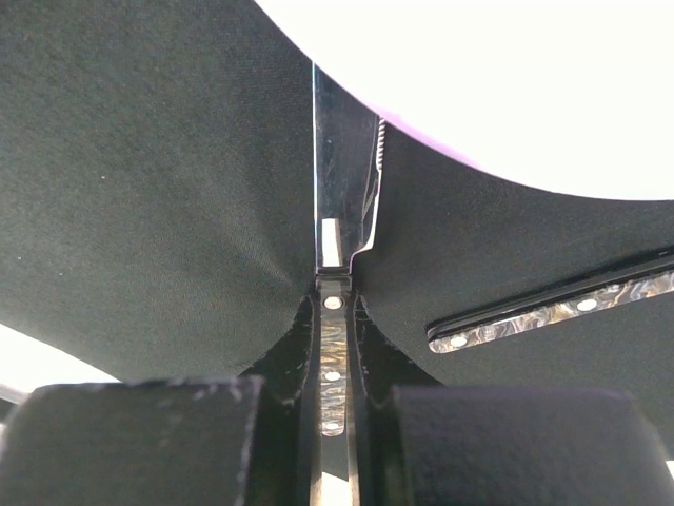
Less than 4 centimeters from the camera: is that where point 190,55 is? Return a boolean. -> false
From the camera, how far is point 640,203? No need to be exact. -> 12 centimeters
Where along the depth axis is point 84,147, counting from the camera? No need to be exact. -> 10 centimeters
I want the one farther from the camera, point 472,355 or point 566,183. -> point 472,355
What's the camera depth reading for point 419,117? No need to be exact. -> 7 centimeters
